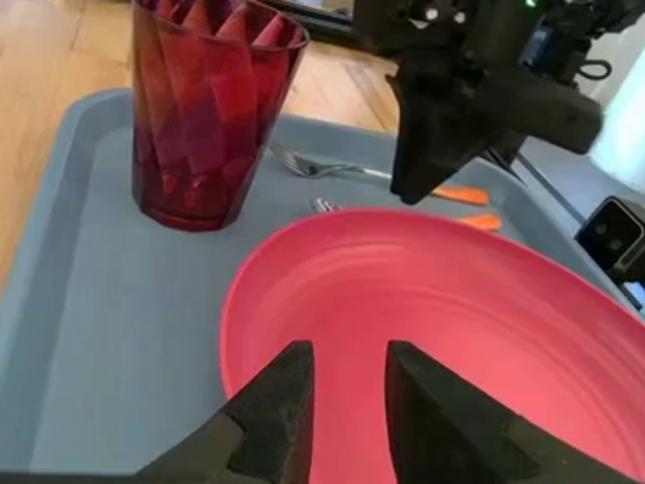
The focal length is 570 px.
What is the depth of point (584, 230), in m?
0.429
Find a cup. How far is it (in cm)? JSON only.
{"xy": [216, 42], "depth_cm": 25.7}
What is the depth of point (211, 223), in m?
0.332
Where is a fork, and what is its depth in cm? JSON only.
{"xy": [307, 167], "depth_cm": 43.4}
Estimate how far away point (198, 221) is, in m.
0.328
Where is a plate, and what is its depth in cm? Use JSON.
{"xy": [361, 277], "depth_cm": 32.1}
